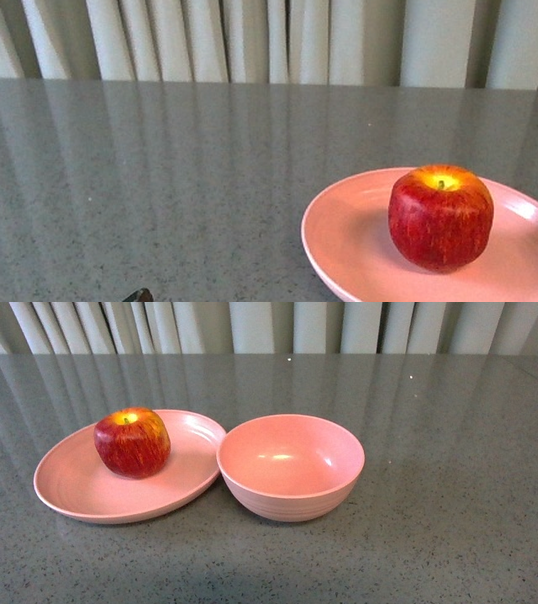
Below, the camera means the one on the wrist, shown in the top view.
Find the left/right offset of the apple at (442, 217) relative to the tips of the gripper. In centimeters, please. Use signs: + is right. 7.6
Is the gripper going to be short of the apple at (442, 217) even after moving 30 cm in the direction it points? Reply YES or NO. NO
